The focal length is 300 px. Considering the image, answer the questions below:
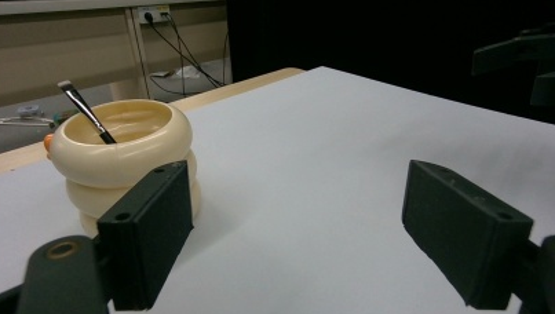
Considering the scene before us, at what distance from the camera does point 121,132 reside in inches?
10.78

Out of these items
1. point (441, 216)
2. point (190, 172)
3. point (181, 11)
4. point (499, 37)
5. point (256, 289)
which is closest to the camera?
point (441, 216)

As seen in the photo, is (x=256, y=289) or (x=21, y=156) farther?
(x=21, y=156)

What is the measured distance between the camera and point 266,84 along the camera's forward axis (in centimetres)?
65.5

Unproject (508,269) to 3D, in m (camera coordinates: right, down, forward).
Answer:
(0.052, 0.025, 0.067)

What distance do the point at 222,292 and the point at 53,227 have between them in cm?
17.4

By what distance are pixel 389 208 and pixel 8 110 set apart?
2.574 metres

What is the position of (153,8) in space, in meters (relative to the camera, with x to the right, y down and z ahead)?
(-0.646, -0.771, 1.540)

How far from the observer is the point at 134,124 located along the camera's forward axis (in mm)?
278

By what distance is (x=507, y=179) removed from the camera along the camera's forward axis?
13.82 inches

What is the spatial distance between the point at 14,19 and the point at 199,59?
0.883 m

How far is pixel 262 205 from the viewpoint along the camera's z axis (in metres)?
0.299

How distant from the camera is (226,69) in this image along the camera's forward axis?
6.693 feet

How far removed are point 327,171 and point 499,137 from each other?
0.285m

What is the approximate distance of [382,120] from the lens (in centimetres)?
47.5

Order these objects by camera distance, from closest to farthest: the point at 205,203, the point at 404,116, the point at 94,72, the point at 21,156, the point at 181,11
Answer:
1. the point at 205,203
2. the point at 21,156
3. the point at 404,116
4. the point at 94,72
5. the point at 181,11

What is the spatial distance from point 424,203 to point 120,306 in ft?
0.282

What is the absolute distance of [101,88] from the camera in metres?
2.380

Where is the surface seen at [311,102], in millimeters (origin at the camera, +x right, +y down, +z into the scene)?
(60, -96, 528)

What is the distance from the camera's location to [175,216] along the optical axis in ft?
0.280

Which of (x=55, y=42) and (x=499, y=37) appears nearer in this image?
(x=499, y=37)

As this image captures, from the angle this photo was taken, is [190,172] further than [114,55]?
No

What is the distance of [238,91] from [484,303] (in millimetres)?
587
